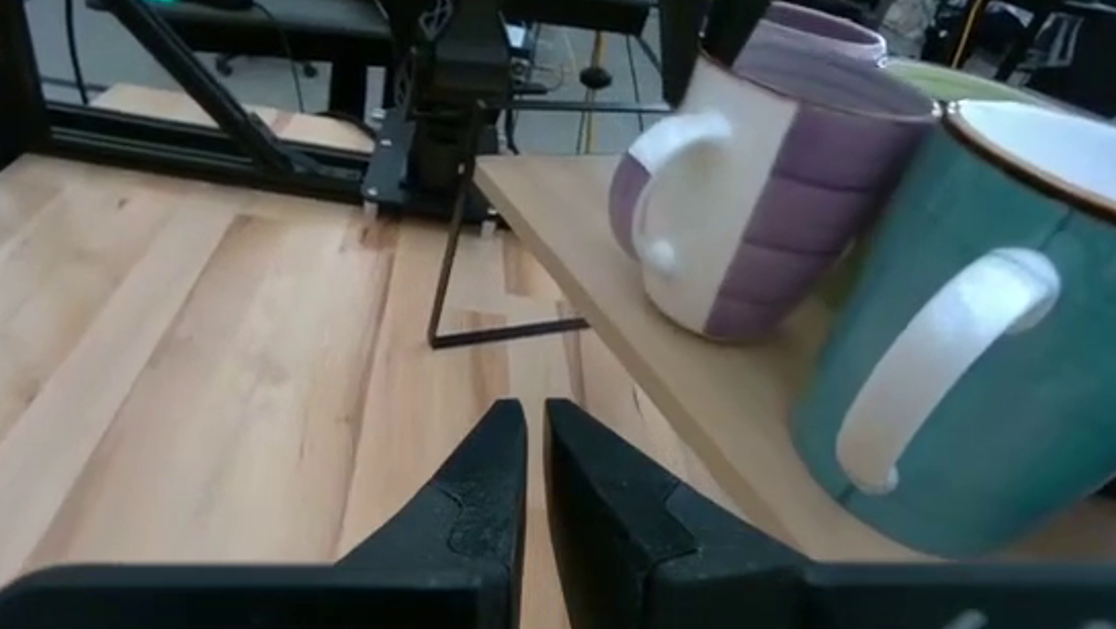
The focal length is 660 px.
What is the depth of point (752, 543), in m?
0.061
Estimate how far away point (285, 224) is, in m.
0.563
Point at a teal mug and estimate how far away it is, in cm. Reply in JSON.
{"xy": [973, 326], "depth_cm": 14.7}
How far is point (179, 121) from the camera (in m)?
0.627
